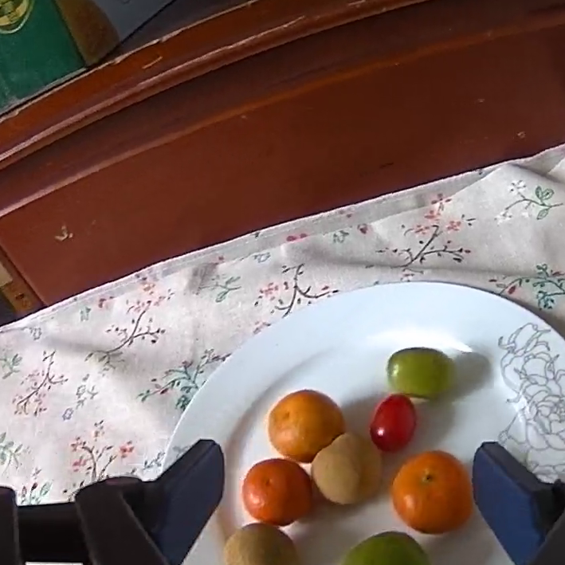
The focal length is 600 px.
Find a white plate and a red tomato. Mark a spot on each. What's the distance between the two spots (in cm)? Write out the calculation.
White plate: at (546, 415), depth ≈ 23.8 cm
Red tomato: at (394, 421), depth ≈ 25.0 cm
Offset in the image plane ≈ 6.4 cm
Depth offset = 25.0 − 23.8 = 1.2 cm
Straight-line distance = √(offset in the image plane² + depth offset²) = √(6.4² + 1.2²) = 6.5 cm
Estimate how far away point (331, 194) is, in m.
0.38
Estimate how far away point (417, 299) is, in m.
0.31
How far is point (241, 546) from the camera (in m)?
0.22
